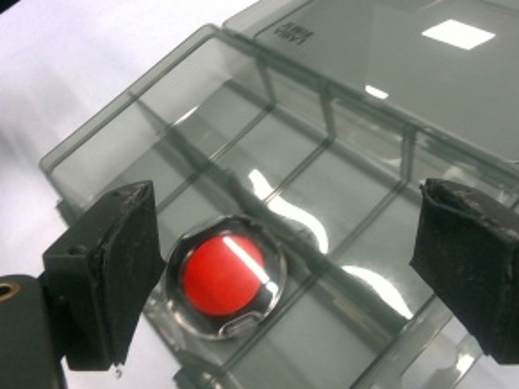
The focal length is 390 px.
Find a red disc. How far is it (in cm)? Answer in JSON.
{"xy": [222, 282], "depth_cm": 18.3}
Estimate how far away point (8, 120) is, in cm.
32.5
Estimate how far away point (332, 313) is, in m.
0.17
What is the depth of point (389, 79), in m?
0.23
